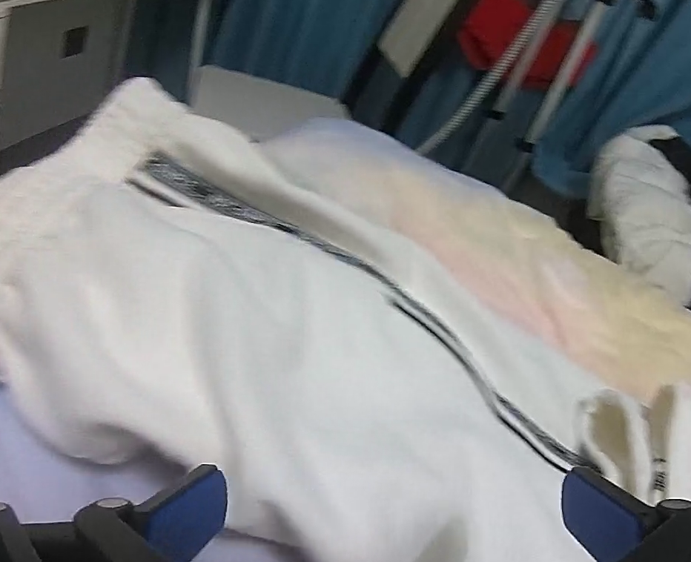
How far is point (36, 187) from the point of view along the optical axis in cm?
25.9

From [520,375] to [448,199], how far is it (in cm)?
24.6

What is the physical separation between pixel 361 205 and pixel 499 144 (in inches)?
44.19

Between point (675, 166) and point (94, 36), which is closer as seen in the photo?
point (675, 166)

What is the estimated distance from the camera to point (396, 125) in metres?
1.225

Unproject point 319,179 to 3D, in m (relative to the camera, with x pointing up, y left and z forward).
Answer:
(0.099, 0.026, 0.547)

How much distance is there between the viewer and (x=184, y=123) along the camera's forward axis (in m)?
0.327

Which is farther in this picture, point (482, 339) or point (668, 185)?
point (668, 185)

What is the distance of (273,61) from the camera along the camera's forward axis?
1.710m

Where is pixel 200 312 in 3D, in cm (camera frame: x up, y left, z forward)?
(-1.2, 5.9, 22.5)

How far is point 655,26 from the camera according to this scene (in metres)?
1.277

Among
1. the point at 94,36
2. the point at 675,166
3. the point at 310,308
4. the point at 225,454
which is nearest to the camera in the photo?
the point at 225,454

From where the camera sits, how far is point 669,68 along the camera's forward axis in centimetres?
130.8

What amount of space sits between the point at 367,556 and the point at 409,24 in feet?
4.245

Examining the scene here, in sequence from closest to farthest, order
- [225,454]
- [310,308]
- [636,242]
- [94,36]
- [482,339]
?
[225,454] < [310,308] < [482,339] < [636,242] < [94,36]

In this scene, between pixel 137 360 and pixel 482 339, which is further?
pixel 482 339

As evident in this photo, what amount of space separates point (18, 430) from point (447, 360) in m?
0.231

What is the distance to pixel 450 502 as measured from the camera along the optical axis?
0.236 metres

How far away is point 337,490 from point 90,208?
170mm

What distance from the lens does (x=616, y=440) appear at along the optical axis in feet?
1.147

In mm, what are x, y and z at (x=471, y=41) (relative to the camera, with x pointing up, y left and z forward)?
(656, -326, 1417)

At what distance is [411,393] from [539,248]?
1.116 feet

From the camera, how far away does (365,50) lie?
5.278 feet
